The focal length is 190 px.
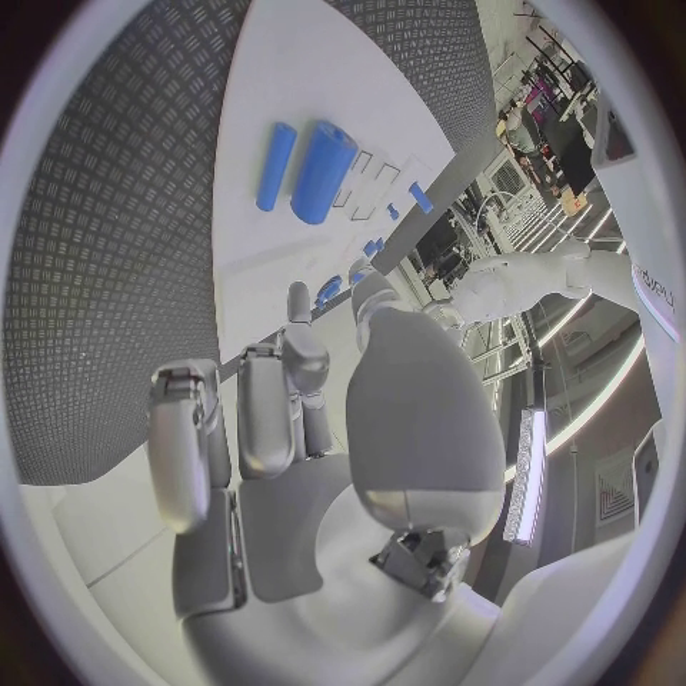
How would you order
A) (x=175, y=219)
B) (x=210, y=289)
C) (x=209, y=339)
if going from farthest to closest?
(x=209, y=339) → (x=210, y=289) → (x=175, y=219)

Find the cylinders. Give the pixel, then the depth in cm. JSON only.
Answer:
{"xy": [323, 170], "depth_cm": 11.4}

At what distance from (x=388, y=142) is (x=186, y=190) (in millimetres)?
189

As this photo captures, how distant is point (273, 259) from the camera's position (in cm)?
20.7

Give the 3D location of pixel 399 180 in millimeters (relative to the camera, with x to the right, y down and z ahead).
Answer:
(89, -185, 232)

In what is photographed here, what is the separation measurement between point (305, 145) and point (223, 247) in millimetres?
94

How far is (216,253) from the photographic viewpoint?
0.140m

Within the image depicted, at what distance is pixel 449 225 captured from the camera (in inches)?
56.89

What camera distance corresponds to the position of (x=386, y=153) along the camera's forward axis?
0.564 feet

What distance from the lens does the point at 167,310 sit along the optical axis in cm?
13.7

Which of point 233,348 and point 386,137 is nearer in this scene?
point 386,137

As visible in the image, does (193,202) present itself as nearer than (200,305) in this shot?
Yes

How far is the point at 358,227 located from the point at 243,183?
0.659 ft

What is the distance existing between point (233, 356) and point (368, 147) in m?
0.339

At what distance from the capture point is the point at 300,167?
0.126 meters

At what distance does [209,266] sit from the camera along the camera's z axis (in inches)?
5.68

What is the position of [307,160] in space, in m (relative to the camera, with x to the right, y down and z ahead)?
(-0.021, -0.104, 0.114)

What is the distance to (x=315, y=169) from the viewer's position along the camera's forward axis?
4.52 inches
